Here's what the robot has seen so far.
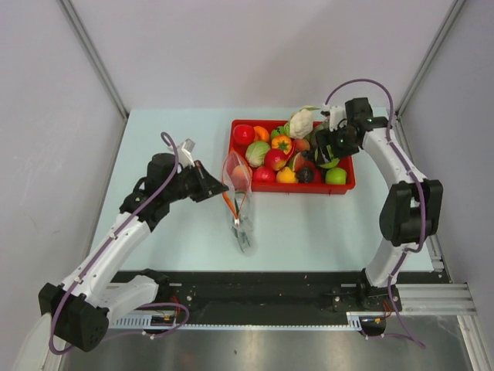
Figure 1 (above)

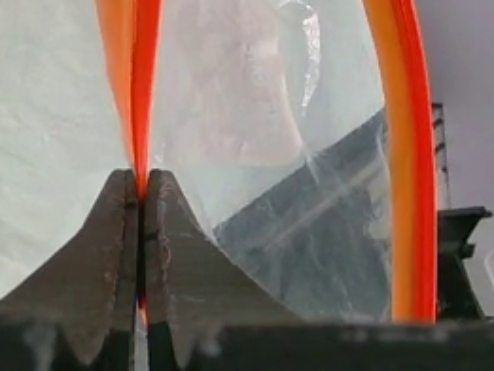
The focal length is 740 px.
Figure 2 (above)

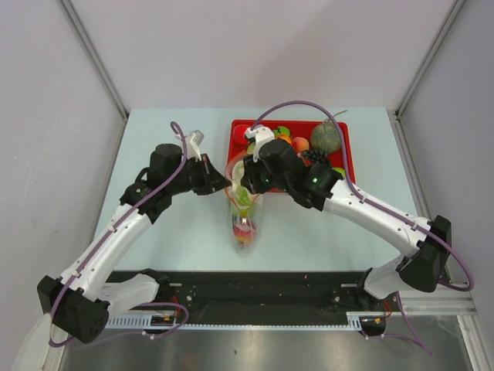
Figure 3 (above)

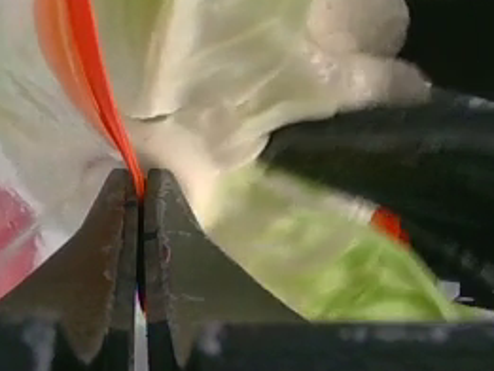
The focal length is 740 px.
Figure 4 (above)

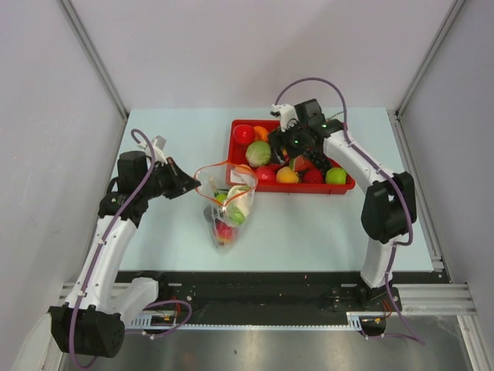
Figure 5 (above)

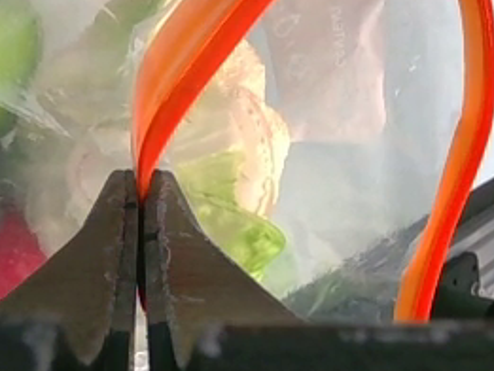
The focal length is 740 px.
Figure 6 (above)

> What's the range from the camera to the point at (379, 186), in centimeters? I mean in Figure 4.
16.9
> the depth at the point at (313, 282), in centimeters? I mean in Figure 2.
62.1
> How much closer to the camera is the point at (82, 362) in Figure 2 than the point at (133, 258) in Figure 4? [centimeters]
5.9
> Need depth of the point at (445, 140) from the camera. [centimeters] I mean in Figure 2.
89.1
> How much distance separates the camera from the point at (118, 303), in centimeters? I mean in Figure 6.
8.4
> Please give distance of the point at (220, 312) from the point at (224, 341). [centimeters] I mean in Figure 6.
4.6
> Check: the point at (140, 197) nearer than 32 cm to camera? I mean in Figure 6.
yep
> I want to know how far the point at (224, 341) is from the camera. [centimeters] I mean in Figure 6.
3.7
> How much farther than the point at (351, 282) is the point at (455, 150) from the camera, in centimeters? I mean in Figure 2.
26.5
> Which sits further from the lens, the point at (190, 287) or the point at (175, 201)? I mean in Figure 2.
point at (175, 201)
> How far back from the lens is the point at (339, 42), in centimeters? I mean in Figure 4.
16.5
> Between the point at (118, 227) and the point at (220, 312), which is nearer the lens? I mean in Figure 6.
point at (220, 312)
